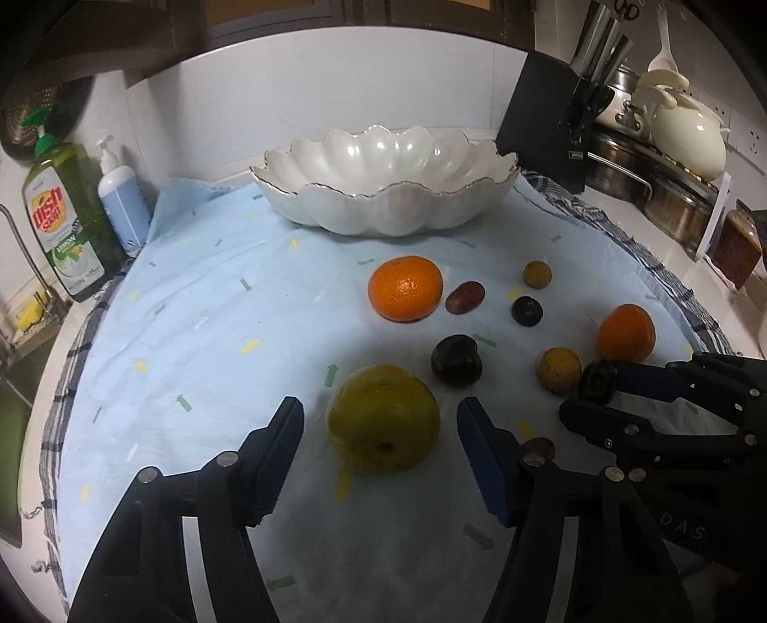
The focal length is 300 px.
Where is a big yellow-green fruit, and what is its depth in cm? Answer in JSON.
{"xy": [384, 417], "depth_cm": 10.4}
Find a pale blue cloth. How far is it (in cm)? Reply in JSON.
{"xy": [216, 312], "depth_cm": 20.4}
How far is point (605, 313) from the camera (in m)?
0.182
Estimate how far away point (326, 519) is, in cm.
10.8
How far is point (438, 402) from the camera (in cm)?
14.8
